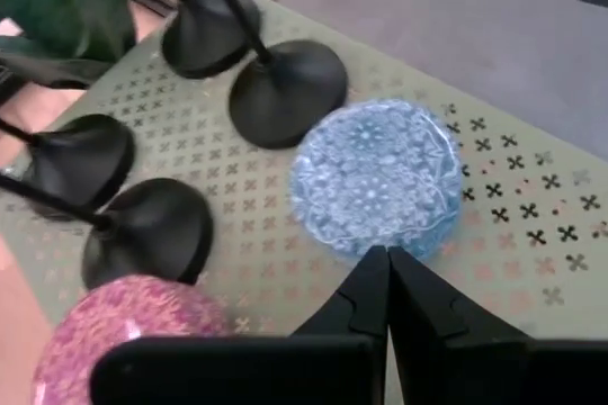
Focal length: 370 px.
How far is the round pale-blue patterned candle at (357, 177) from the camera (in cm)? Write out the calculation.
True span ≈ 6.4 cm
Edges: (291, 174), (461, 182)
Span in pixels = √((461 - 291)² + (182 - 174)²) = 170 px
Distance = focal length × true span / span in pixels = 370 × 6.4 / 170 = 13.9 cm
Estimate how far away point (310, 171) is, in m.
0.142
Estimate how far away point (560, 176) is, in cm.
14.6
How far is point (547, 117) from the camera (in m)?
1.215
